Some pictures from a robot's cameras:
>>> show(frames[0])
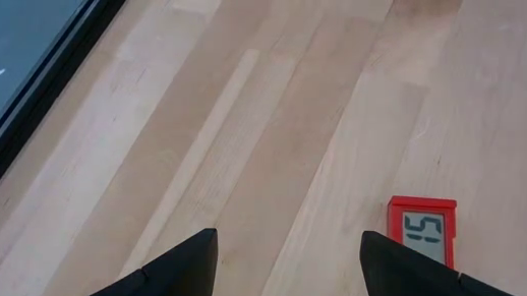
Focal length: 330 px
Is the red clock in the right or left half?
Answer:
Right.
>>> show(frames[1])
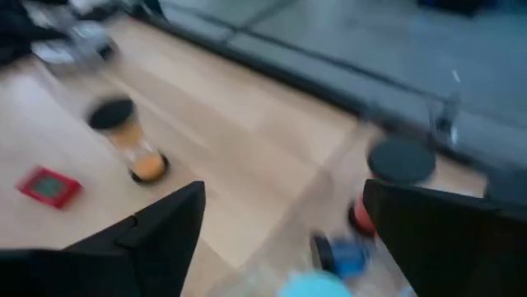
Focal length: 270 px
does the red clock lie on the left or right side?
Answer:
Left.
